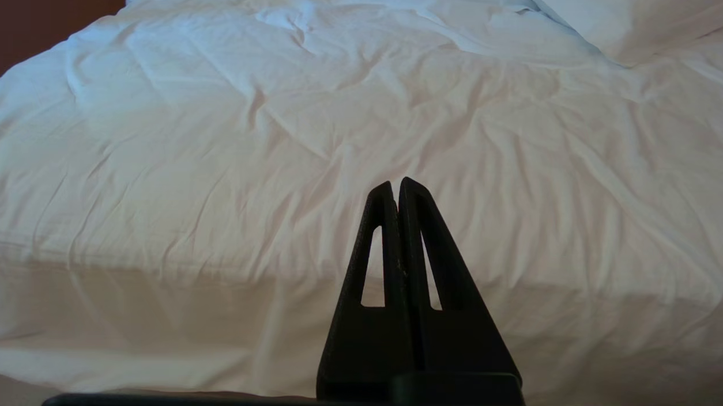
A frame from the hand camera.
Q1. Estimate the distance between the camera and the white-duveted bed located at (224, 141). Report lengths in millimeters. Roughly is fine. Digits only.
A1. 474

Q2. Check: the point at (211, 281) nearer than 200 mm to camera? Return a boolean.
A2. False

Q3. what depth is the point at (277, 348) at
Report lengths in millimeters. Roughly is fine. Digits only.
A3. 429

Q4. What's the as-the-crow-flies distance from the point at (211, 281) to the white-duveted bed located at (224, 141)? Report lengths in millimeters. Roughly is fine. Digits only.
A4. 183

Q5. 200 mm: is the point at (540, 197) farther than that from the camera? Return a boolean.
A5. True

